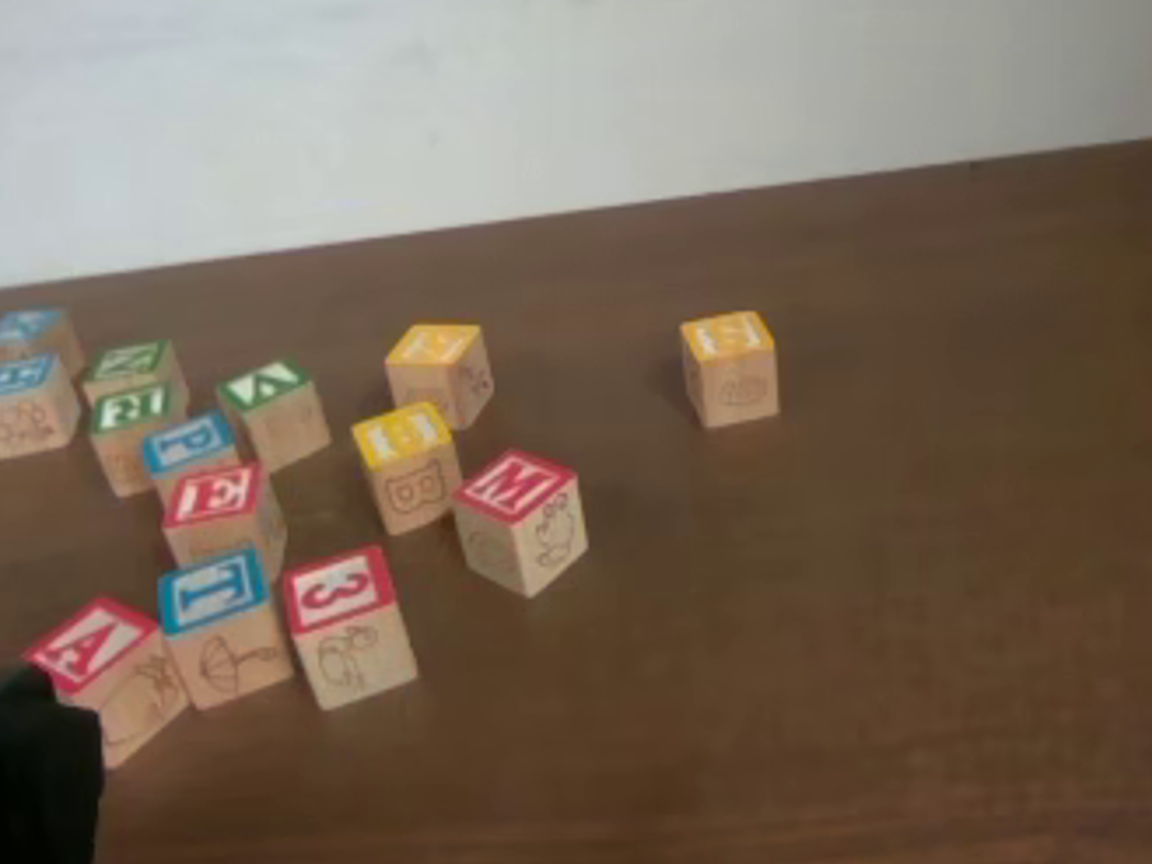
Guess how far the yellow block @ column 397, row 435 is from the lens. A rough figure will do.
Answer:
40 centimeters
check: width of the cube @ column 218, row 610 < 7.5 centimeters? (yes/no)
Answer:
yes
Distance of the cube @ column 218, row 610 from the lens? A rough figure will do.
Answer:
33 centimeters
